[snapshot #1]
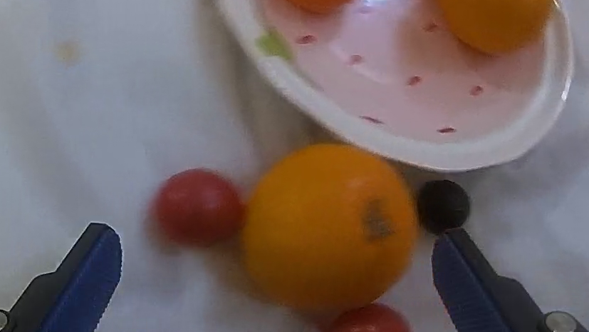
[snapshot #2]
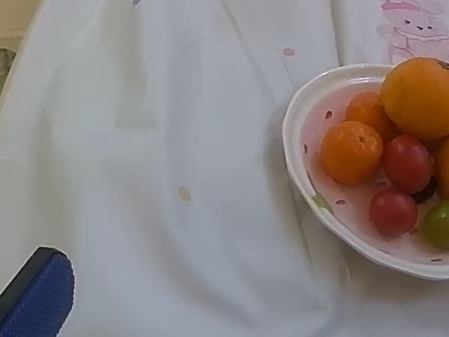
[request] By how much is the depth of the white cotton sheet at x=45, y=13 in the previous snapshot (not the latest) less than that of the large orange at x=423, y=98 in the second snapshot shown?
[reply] 5.5in
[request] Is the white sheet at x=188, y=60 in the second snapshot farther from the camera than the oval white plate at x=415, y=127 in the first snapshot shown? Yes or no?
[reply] Yes
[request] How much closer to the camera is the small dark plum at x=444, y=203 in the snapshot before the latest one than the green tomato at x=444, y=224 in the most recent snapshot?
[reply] 4.3in
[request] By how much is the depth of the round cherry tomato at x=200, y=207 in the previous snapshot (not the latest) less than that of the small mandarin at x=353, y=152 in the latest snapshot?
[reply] 6.2in
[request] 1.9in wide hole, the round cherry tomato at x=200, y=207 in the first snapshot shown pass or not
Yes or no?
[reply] Yes
